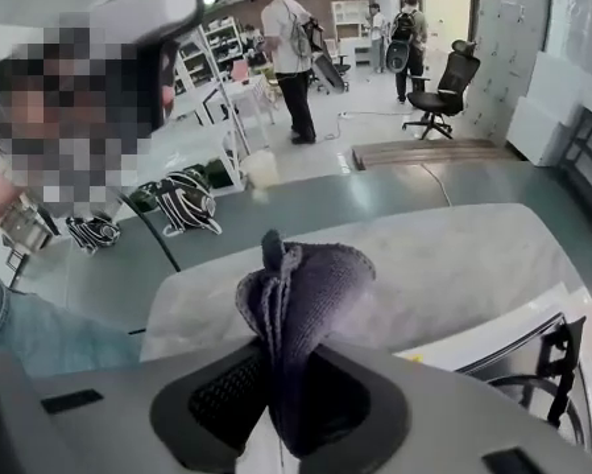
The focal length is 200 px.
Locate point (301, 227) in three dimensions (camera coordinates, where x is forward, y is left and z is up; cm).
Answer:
(120.4, -3.2, 5.6)

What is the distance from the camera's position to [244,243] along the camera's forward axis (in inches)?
47.28

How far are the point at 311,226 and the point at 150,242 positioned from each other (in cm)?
130.7

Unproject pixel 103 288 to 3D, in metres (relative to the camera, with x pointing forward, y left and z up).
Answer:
(1.260, 1.629, -0.433)

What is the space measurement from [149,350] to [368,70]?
5.888 metres

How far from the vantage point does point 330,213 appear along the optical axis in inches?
48.37

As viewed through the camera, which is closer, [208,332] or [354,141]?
[208,332]

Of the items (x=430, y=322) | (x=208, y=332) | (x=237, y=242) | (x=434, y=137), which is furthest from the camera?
(x=434, y=137)

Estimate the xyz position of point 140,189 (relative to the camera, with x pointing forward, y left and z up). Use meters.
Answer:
(1.713, 1.594, 0.497)

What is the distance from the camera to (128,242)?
1.494 meters

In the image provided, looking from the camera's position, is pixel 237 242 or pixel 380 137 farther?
pixel 380 137

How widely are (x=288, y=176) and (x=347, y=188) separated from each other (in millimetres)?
844

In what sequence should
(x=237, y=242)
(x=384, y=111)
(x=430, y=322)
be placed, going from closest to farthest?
(x=430, y=322) < (x=237, y=242) < (x=384, y=111)

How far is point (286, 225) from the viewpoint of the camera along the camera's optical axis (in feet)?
4.058

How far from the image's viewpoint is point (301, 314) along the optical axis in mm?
84

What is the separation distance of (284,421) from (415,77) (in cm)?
289.8

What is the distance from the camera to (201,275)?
0.256m

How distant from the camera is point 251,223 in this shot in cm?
129.0

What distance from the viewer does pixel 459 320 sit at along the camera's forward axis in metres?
0.166

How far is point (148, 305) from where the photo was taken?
1.107 meters

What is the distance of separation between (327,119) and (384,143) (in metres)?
1.074

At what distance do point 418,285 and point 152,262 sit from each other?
5.390ft

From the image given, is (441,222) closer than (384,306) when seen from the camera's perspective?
No
